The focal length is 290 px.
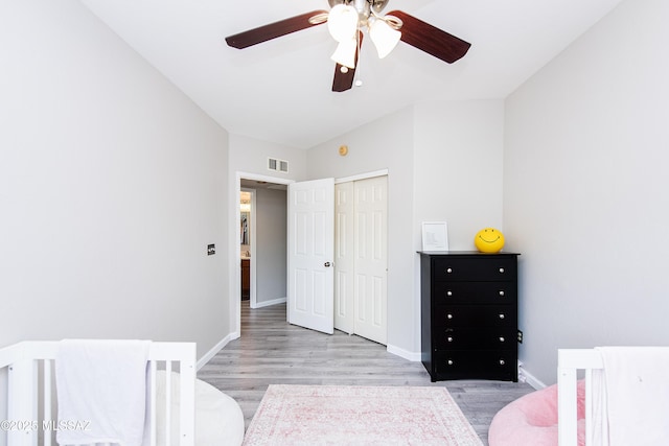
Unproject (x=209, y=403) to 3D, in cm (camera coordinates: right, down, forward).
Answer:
(-69, 100, 162)

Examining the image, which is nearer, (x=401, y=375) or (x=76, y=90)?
(x=76, y=90)

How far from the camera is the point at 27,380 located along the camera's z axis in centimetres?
114

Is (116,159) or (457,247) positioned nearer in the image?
(116,159)

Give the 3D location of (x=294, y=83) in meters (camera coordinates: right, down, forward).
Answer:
(-0.33, -1.15, 2.40)

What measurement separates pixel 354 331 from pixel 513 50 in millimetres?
3236

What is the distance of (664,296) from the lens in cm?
147

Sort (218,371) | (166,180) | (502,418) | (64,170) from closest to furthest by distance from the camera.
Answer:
(64,170) < (502,418) < (166,180) < (218,371)

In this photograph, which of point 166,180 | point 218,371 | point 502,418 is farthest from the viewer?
point 218,371

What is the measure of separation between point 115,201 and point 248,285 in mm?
3993

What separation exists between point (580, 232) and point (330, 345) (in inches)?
101

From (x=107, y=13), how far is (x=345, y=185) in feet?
8.87

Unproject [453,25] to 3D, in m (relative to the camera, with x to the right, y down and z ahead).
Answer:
(0.72, -1.20, 1.78)

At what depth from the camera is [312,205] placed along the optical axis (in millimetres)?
3885

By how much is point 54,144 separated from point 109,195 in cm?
40

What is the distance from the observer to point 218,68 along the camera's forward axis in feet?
7.13

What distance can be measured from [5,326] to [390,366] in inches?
106

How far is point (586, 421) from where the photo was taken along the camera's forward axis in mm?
1088

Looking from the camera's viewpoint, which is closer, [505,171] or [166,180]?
[166,180]

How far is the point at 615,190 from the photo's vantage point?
172cm

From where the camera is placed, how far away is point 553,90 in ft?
7.30

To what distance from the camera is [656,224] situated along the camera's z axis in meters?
1.50

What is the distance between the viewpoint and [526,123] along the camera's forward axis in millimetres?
2539
